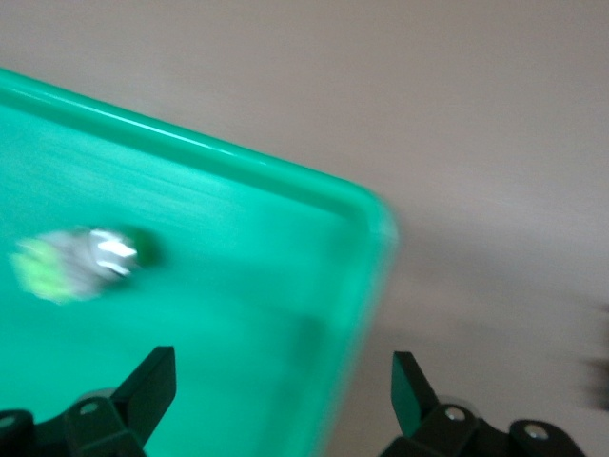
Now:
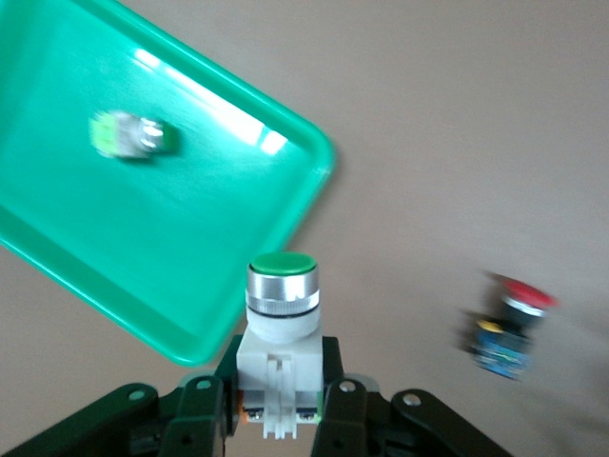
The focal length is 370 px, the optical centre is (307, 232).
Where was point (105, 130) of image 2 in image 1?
[38, 265]
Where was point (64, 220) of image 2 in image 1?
[13, 395]
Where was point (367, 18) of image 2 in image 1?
[378, 14]
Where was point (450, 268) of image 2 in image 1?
[559, 313]
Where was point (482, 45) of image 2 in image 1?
[540, 17]
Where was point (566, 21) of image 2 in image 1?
out of view
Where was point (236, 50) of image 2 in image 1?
[204, 99]
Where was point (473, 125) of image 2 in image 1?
[549, 125]
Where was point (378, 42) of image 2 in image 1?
[400, 44]
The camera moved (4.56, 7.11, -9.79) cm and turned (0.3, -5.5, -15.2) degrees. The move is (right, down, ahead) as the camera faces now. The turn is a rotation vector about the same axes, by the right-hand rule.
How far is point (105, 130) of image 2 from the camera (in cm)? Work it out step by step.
Same point in image 1: (38, 265)
Lens distortion: small
Without the rotation = (38, 265) rotated by (-0.3, 5.5, 15.2) degrees = (89, 202)
Parallax in y = 202 - 130 = 72 px
Pixels from centre = 202 - 232 = -30 px
Depth = (focal length * move down - pixels from centre * move ahead) / parallax = (370 * 7.11 - (-30) * (-9.79)) / 72 = (2630.7 - 293.7) / 72 = 2337 / 72 = 32.5 cm
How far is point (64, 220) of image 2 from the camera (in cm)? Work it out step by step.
Same point in image 1: (13, 395)
Lens distortion: small
Without the rotation = (13, 395) rotated by (-0.3, 5.5, 15.2) degrees = (37, 313)
Parallax in y = 313 - 220 = 93 px
Pixels from centre = 313 - 232 = 81 px
Depth = (focal length * move down - pixels from centre * move ahead) / parallax = (370 * 7.11 - 81 * (-9.79)) / 93 = (2630.7 - (-792.99)) / 93 = 3423.69 / 93 = 36.8 cm
